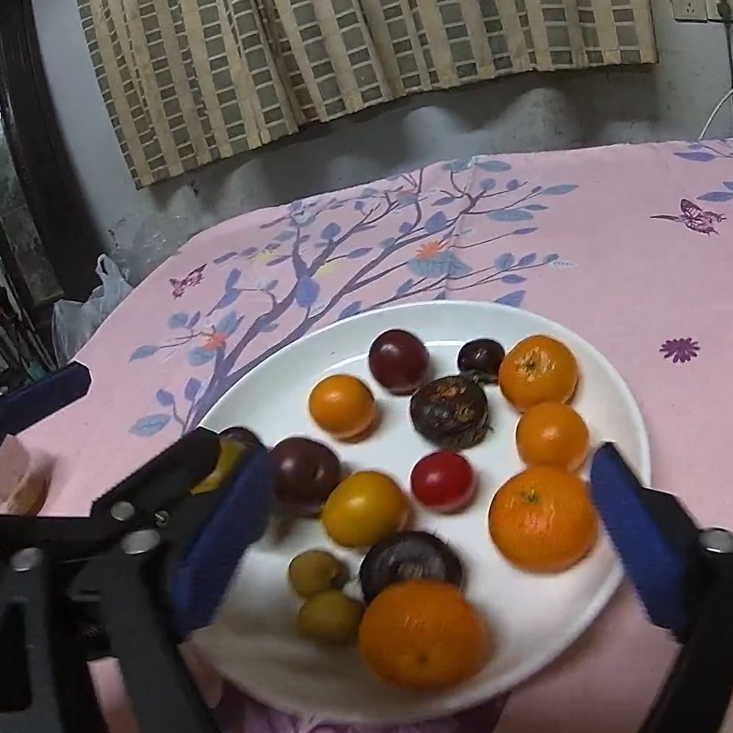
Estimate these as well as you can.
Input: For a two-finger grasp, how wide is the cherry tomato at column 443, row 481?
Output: around 3.1 centimetres
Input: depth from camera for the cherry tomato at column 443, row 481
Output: around 19.7 centimetres
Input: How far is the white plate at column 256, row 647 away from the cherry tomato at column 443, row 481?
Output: around 12.0 centimetres
